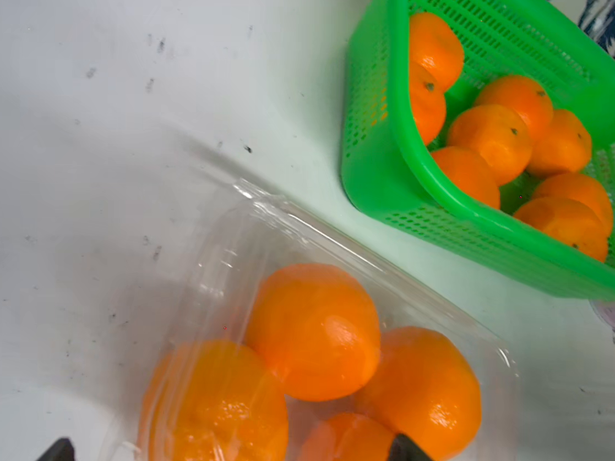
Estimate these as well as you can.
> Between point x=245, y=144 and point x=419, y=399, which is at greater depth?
point x=245, y=144
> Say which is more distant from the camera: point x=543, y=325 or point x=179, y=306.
point x=543, y=325
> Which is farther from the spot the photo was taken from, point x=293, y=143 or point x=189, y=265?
point x=293, y=143
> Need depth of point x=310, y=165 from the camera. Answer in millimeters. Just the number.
320
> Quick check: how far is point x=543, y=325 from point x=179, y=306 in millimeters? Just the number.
389
